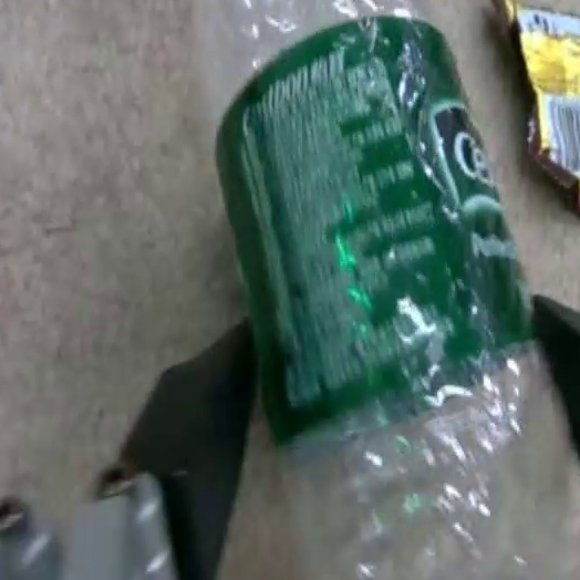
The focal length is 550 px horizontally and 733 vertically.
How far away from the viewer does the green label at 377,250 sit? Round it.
10 cm

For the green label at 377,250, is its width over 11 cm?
no

